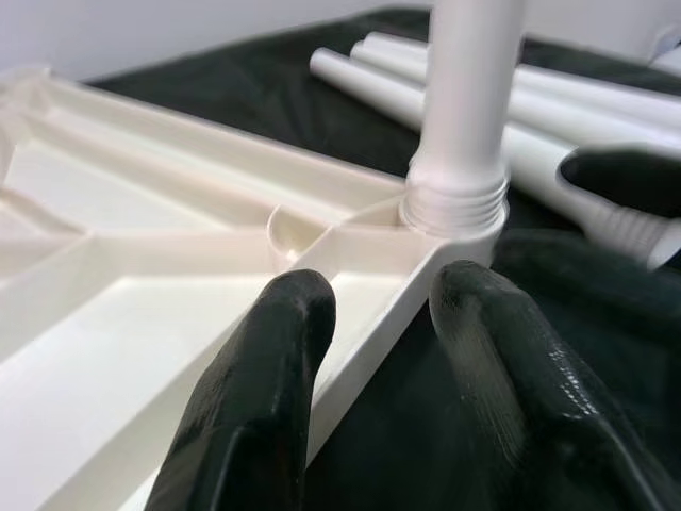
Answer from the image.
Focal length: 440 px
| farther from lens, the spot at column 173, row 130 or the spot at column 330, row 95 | The spot at column 330, row 95 |
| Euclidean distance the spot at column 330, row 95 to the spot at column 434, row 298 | 0.383 meters |
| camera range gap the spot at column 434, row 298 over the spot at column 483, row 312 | 0.026 meters |
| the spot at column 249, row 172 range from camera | 0.268 meters |
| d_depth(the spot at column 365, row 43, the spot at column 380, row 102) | 0.071 meters |
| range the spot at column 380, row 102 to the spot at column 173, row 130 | 0.193 meters |
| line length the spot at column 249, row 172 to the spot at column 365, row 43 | 0.288 meters |
